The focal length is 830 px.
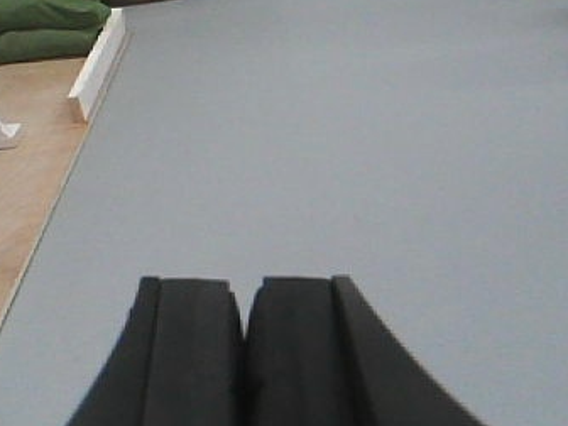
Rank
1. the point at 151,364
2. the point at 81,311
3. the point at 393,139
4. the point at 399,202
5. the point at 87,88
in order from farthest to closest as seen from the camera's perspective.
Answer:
the point at 87,88, the point at 393,139, the point at 399,202, the point at 81,311, the point at 151,364

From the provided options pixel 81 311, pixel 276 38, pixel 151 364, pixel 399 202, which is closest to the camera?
pixel 151 364

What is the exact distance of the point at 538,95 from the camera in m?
2.10

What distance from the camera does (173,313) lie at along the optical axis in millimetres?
131

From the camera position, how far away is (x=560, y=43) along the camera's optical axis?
2341 mm

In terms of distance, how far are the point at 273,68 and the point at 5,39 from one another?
2.773 feet

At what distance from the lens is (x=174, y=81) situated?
7.776 feet

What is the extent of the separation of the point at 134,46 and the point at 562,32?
1.29 meters

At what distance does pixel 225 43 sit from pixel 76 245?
105.9 cm

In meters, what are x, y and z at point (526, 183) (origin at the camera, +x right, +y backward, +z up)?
(0.505, -1.784, 0.064)

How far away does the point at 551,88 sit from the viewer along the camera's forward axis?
6.961ft

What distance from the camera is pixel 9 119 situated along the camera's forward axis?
222.7 cm

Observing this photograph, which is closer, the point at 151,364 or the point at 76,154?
the point at 151,364

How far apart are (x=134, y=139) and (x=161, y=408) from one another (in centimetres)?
203.7

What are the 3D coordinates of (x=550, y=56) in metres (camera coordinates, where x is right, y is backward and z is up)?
(0.719, -2.278, 0.425)

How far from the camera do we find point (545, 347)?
4.583ft

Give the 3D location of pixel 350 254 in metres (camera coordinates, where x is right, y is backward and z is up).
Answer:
(0.128, -1.637, -0.078)

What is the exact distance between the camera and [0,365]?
1.46 m

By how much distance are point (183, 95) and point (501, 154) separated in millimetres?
881

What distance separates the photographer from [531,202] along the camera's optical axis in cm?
172.6

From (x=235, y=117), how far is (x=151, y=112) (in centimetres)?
24.4

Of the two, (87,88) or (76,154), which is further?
(87,88)

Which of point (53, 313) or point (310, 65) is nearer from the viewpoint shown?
point (53, 313)
